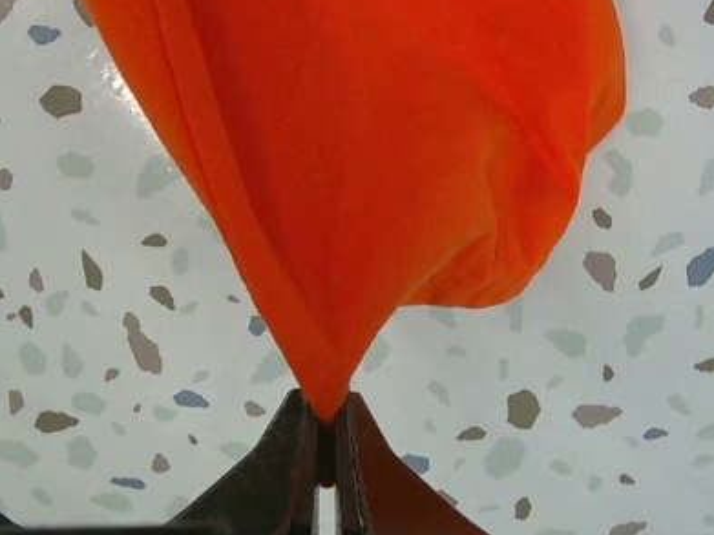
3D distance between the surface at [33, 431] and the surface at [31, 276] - 3.1 inches
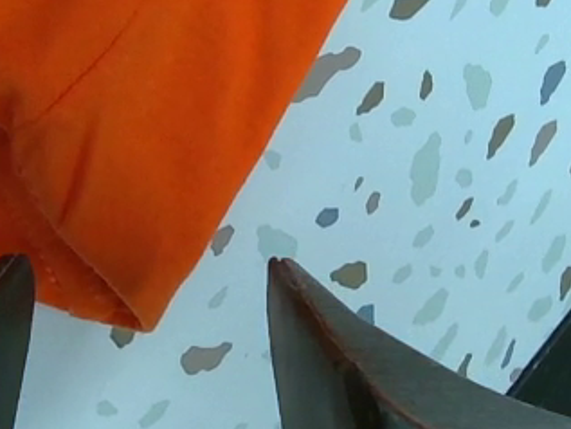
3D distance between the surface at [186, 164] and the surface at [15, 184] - 1.6 inches
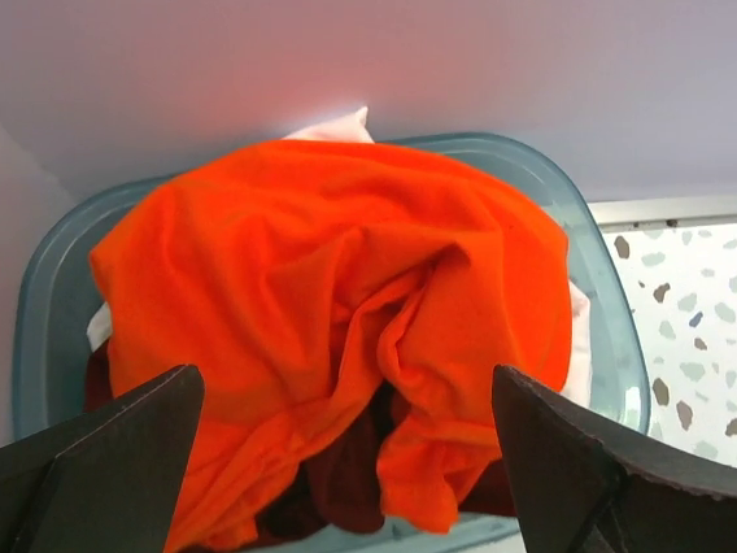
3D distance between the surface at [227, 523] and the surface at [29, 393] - 5.1 inches
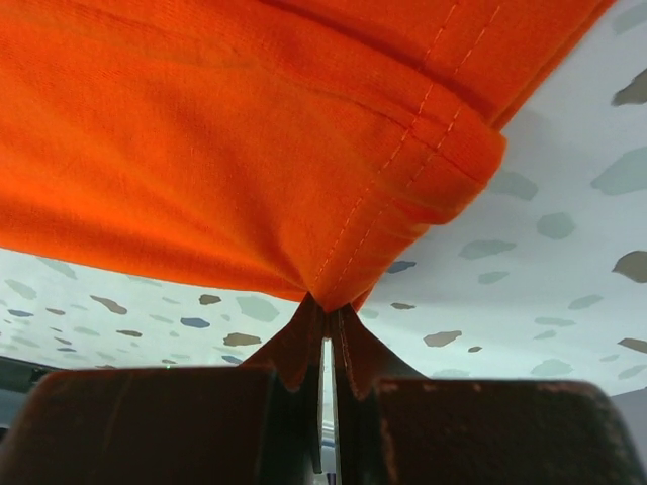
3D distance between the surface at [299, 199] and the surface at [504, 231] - 2.2 inches
